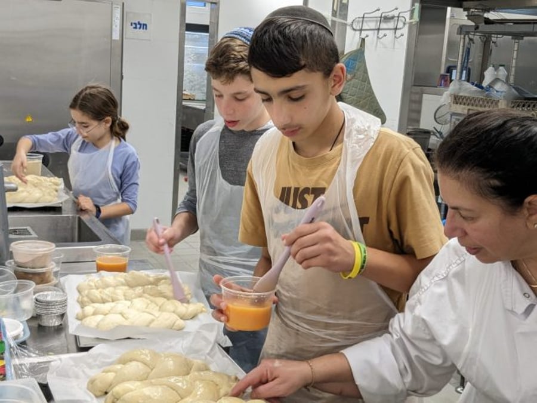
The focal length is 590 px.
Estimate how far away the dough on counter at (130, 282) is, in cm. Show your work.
Endpoints: (78, 284), (170, 281)
Actual size: about 30.3 cm
Apparent size = sqrt((170 - 78)^2 + (284 - 281)^2) = 92 px
Distance = focal length * actual size / apparent size = 590 * 30.3 / 92 = 194.3 cm
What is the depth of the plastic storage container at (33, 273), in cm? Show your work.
Endpoints: (6, 266), (59, 269)
Actual size: about 16.8 cm
Apparent size = sqrt((59 - 6)^2 + (269 - 266)^2) = 53 px
Distance = focal length * actual size / apparent size = 590 * 16.8 / 53 = 187.0 cm
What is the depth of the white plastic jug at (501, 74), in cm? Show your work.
Endpoints: (502, 64), (502, 80)
Actual size: about 9.7 cm
Apparent size = 80 - 64 = 16 px
Distance = focal length * actual size / apparent size = 590 * 9.7 / 16 = 357.7 cm
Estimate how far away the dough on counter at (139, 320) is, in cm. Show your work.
Endpoints: (82, 320), (182, 319)
Actual size: about 27.4 cm
Apparent size = sqrt((182 - 82)^2 + (320 - 319)^2) = 100 px
Distance = focal length * actual size / apparent size = 590 * 27.4 / 100 = 161.7 cm
